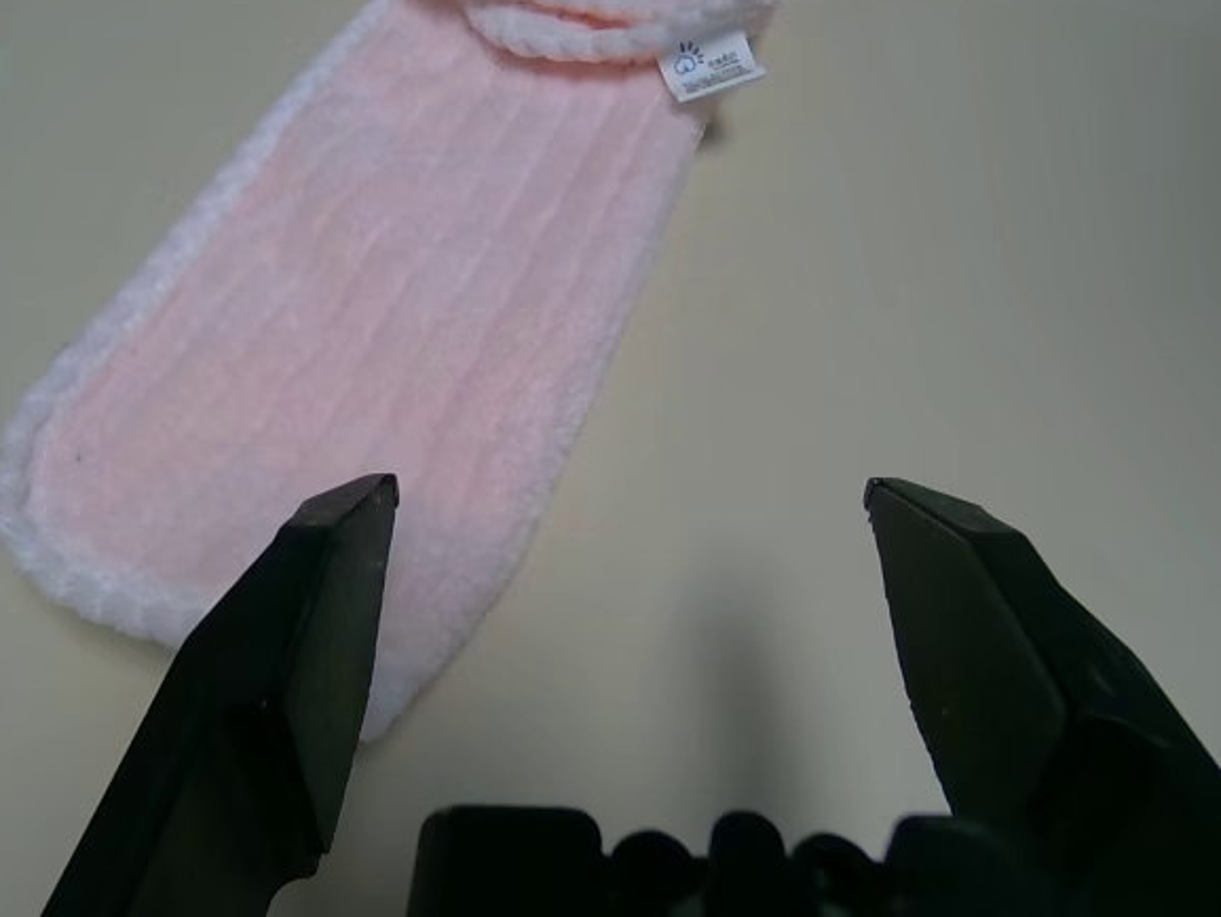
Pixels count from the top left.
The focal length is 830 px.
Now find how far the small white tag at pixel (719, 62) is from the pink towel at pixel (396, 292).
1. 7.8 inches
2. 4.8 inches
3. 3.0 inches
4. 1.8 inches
2
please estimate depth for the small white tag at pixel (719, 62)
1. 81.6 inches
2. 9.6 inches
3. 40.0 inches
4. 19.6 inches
2
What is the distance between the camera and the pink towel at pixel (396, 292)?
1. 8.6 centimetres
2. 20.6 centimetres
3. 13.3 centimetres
2
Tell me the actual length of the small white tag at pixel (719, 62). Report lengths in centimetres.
2.6 centimetres.
